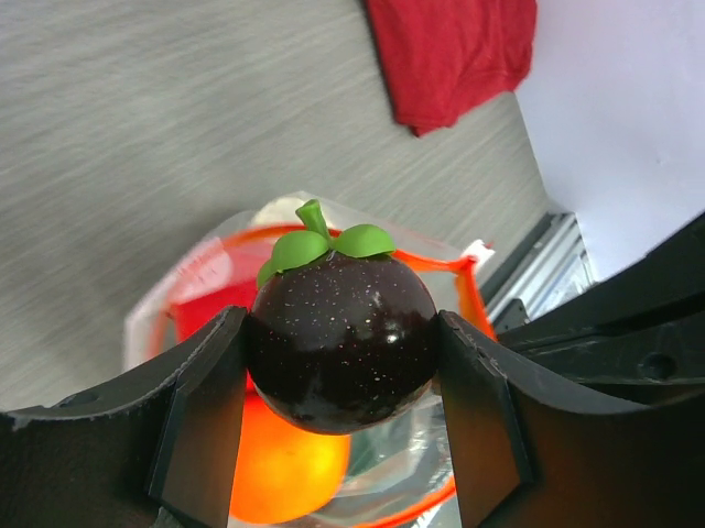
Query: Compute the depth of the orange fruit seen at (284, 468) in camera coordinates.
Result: 19.3 centimetres
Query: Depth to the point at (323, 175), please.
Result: 39.9 centimetres
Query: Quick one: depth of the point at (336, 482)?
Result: 20.9 centimetres
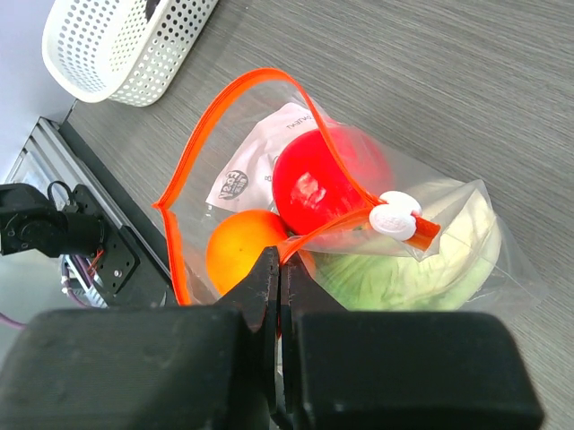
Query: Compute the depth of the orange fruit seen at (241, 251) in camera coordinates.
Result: 21.7 centimetres
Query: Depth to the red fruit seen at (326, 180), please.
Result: 21.0 centimetres
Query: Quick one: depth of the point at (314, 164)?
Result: 21.7 centimetres
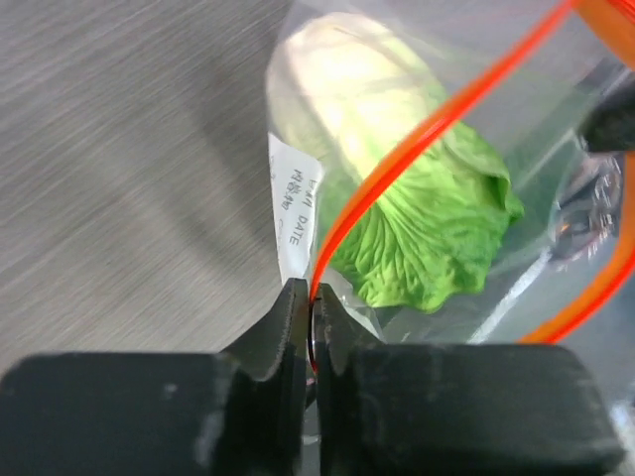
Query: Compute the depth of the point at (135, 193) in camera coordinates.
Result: 31.1 centimetres
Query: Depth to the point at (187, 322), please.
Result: 33.8 centimetres
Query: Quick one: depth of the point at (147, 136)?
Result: 31.2 centimetres
